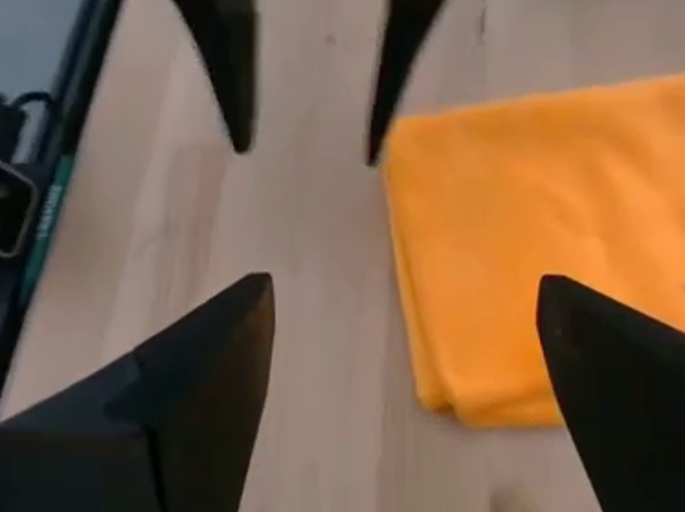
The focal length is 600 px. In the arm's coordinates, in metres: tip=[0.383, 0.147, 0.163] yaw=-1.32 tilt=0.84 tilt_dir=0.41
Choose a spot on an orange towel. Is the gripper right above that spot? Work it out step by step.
Orange towel: at (640, 219)
Going straight down, the gripper lands at: (456, 414)
Error right in the image ≈ 0.090 m
Error up in the image ≈ 0.085 m
Image right, in the arm's axes = (cos(yaw), sin(yaw)) = (cos(-1.32), sin(-1.32)) = (0.248, -0.969)
Image up, in the arm's axes = (-sin(yaw), cos(yaw)) = (0.969, 0.248)
Move = error right × image right + error up × image up = 0.090 × (0.248, -0.969) + 0.085 × (0.969, 0.248) = (0.105, -0.066) m
Goal = tip + move = (0.383, 0.147) + (0.105, -0.066) = (0.488, 0.081) m
Distance to move = √(0.105² + (-0.066)²) = 0.124 m
Lined up (within 0.02 m)? 0.124 ≥ 0.02, so no
